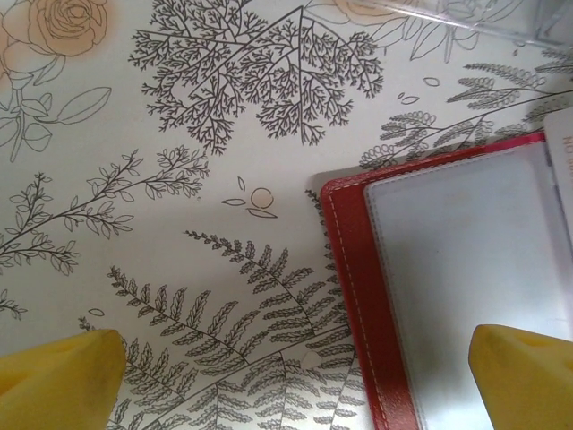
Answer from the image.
### Length of the straight line joining the spot at column 88, row 268 and the spot at column 416, row 86? [millimetres] A rough figure will do. Format: JSON
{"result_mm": 129}

### Length of the straight line joining the spot at column 472, row 92 and the spot at column 550, row 354? [millimetres] A rough figure will do. Format: JSON
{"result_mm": 88}

### Length of the straight line joining the spot at column 487, row 60 and the spot at column 167, row 99? [millimetres] A rough figure will do. Format: JSON
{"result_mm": 113}

### Which lies at a shorter distance from the camera: the spot at column 550, row 354 or the spot at column 416, row 86? Format: JSON
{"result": "spot at column 550, row 354"}

### Where along the depth axis is the spot at column 88, row 268, counting from the camera? [millimetres] A rough figure will do. Format: JSON
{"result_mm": 117}

### Looking at this photo, what's the depth of the spot at column 487, row 60? [millimetres] A rough figure will do. Format: JSON
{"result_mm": 122}

### distance camera the spot at column 167, row 99
[millimetres] A rough figure will do. Format: JSON
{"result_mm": 119}

